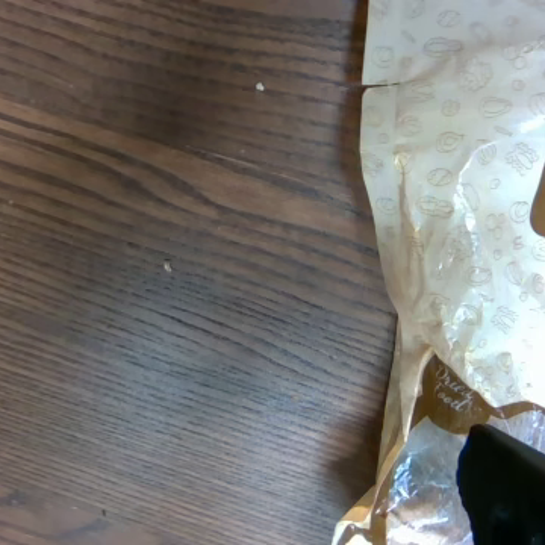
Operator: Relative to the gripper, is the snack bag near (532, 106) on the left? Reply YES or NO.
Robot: NO.
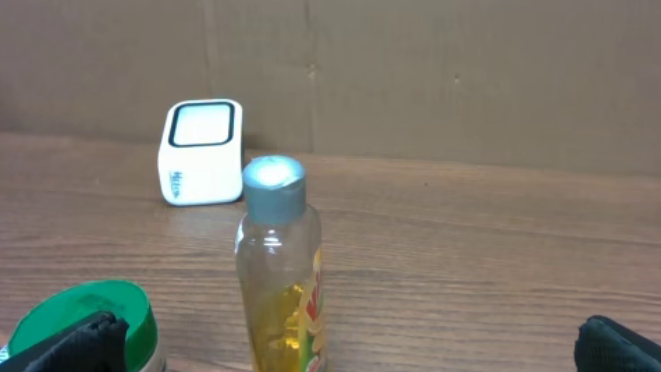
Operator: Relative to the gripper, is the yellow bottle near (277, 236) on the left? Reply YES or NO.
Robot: YES.
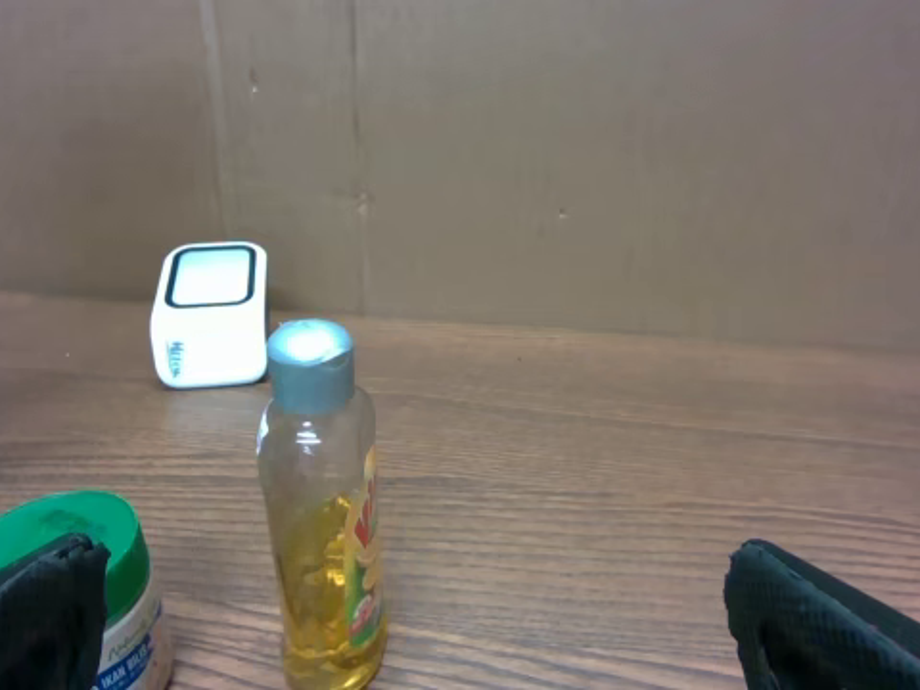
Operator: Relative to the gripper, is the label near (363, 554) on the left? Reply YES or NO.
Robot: YES.
